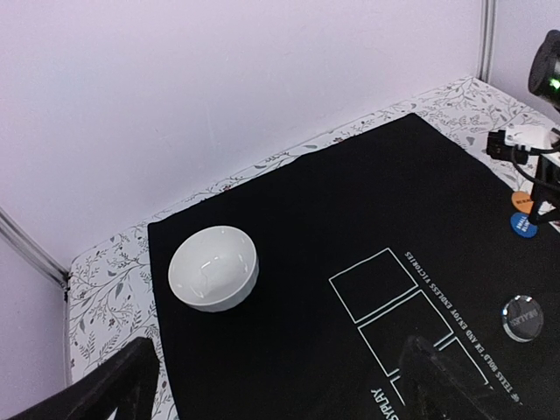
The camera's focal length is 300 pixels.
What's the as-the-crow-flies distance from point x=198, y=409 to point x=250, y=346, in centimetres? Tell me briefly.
distance from point x=198, y=409 to point x=250, y=346 is roughly 10.5 centimetres
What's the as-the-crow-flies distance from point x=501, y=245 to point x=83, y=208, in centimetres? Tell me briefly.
distance from point x=501, y=245 to point x=83, y=208 is roughly 69.1 centimetres
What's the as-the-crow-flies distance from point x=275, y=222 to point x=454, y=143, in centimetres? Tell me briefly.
distance from point x=275, y=222 to point x=454, y=143 is roughly 37.5 centimetres
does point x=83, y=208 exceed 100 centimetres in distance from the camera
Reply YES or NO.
NO.
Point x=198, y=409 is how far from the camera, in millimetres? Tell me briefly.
The distance from the camera to point x=198, y=409 is 289 millimetres.
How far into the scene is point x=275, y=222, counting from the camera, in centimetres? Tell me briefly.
In this image, the depth of point x=275, y=222 is roughly 46.3 centimetres.
